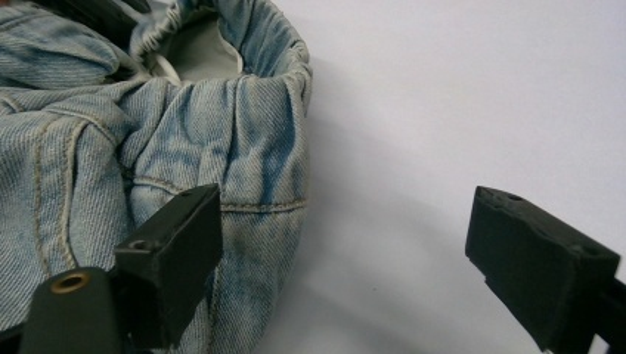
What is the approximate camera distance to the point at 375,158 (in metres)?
0.172

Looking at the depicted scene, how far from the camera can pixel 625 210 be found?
0.142 meters

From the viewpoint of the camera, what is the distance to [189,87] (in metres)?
0.162

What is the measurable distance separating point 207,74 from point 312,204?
124 mm

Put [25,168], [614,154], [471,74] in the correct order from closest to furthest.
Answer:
1. [25,168]
2. [614,154]
3. [471,74]

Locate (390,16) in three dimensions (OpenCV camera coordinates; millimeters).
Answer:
(62, -127, 253)

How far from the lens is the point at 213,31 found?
22.2 cm

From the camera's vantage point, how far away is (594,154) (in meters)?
0.161

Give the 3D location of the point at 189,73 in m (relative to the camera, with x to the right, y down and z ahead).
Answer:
(-0.084, -0.071, 0.218)

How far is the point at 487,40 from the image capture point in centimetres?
22.4

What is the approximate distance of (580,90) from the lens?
18.7 cm

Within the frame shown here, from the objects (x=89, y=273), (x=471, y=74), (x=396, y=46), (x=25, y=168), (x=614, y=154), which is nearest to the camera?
(x=89, y=273)

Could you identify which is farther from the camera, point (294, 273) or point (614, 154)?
point (614, 154)

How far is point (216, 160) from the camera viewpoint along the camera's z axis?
13.4cm

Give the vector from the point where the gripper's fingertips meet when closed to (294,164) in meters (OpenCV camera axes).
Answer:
(-0.016, -0.012, 0.017)

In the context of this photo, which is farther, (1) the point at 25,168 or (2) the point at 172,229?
(1) the point at 25,168

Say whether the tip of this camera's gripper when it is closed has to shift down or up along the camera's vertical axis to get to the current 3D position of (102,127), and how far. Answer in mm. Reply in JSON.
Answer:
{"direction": "up", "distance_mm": 28}

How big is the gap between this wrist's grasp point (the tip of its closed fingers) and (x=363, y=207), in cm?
4.7

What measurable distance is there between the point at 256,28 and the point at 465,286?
7.15 inches

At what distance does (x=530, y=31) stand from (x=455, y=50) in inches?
2.30

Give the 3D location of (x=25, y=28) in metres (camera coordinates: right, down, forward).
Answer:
(-0.145, -0.075, 0.162)

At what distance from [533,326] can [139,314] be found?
0.082 m

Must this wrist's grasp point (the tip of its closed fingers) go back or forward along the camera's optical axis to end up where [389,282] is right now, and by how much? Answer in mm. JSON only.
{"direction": "forward", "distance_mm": 21}

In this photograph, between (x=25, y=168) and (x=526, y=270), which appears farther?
(x=25, y=168)

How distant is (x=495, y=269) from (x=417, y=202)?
0.074 meters

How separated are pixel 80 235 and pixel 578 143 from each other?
229mm

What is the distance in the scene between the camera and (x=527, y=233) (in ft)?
0.227
